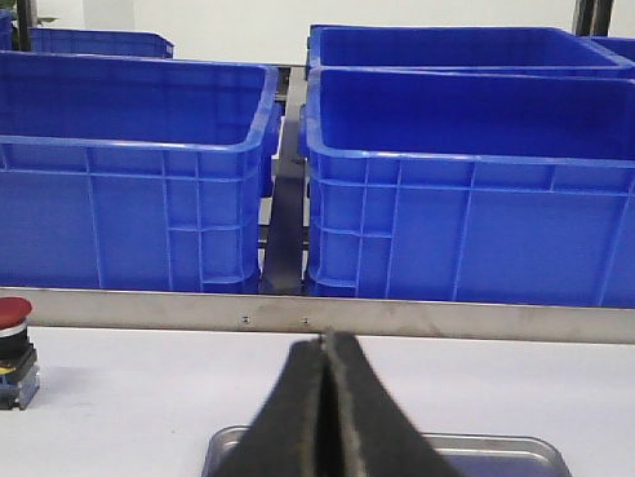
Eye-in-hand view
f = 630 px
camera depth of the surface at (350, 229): 56.8 centimeters
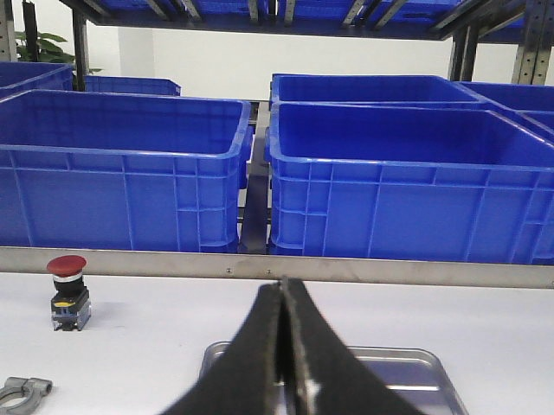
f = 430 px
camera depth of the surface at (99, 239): 59.3 centimeters
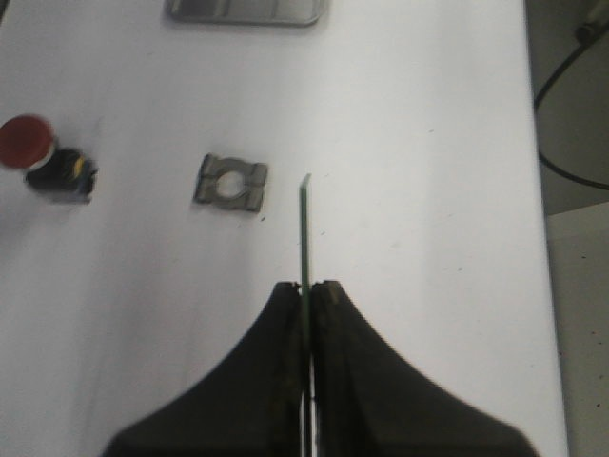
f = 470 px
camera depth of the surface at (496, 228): 35.0 centimeters
